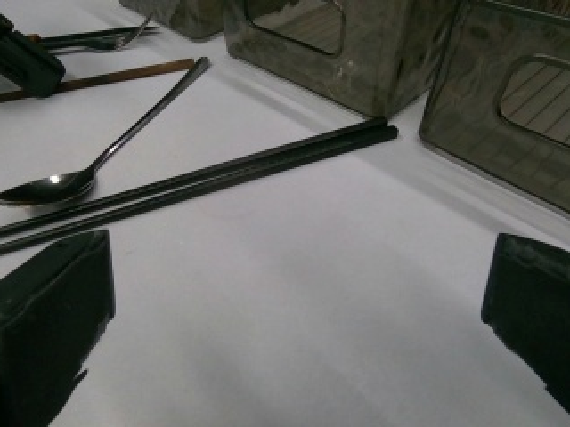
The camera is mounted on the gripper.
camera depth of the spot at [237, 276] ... 6.6 inches.
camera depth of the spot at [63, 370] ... 2.6 inches.
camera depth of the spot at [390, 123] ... 9.3 inches.
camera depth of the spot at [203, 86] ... 10.8 inches.
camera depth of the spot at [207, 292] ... 6.4 inches.
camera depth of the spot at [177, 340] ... 5.8 inches.
